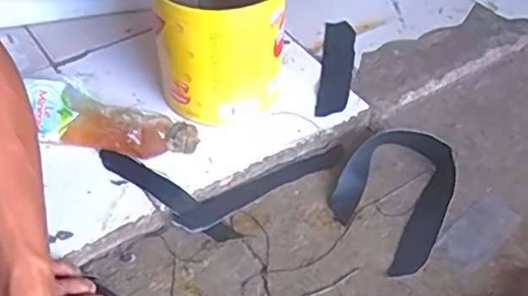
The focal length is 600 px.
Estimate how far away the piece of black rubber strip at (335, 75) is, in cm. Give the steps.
Opposite edges: (342, 21), (330, 115)
Physical size ≈ 12.7 cm
Size in the image = √((342 − 330)² + (115 − 21)²) = 95 px
Distance = focal length × physical size ÷ size in the image = 600 × 12.7 ÷ 95 = 80.2 cm
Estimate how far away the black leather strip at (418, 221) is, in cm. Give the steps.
Opposite edges: (447, 144), (387, 275)
Physical size ≈ 15.9 cm
Size in the image = √((447 − 387)² + (275 − 144)²) = 144 px
Distance = focal length × physical size ÷ size in the image = 600 × 15.9 ÷ 144 = 66.2 cm
